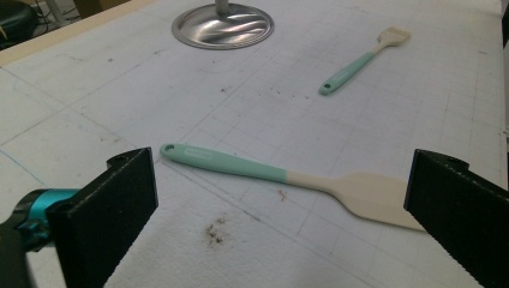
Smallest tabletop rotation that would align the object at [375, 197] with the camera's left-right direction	12°
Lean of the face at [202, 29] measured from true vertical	87°
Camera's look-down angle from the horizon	48°
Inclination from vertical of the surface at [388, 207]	88°
